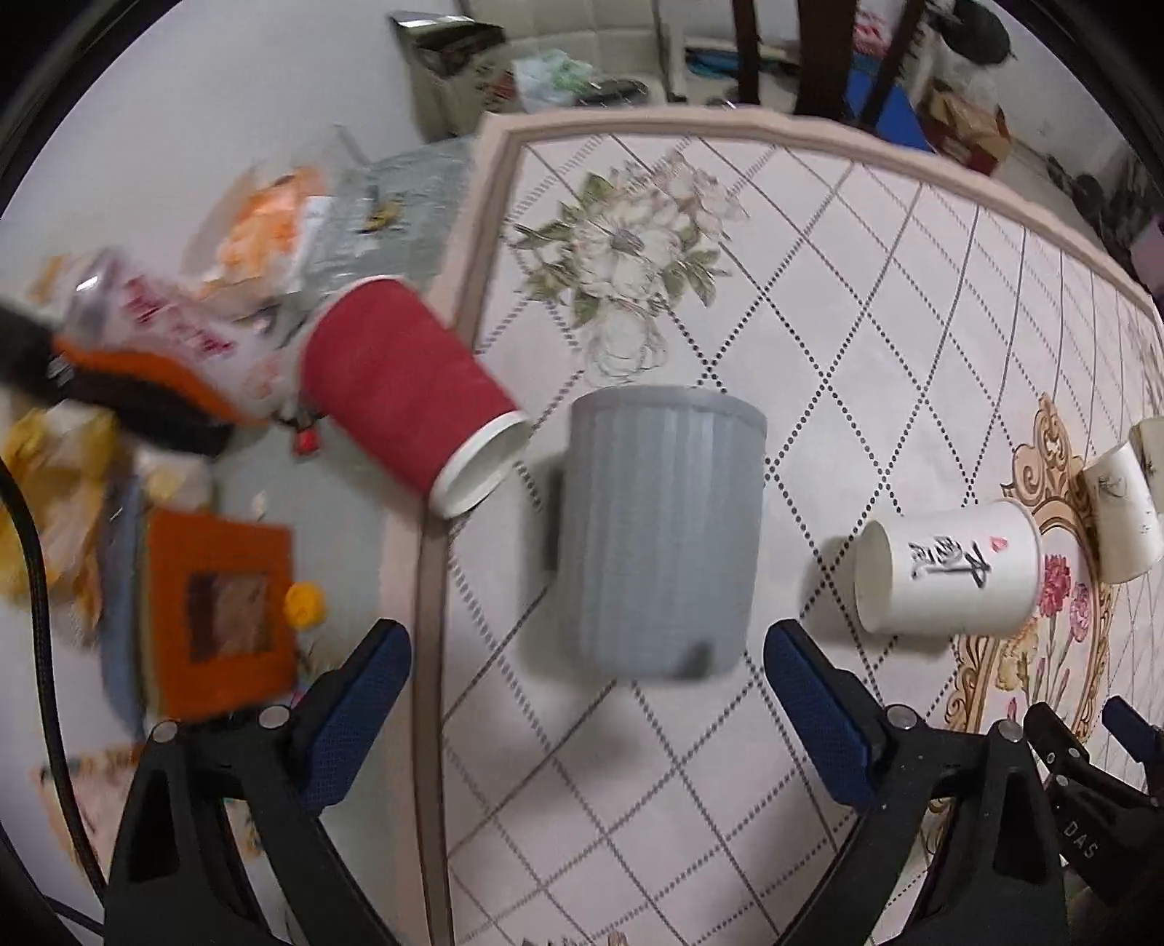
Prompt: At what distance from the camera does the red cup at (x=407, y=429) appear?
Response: 17.9 cm

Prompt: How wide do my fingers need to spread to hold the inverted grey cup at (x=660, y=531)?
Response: 7.9 cm

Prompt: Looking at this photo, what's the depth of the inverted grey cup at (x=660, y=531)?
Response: 15.0 cm

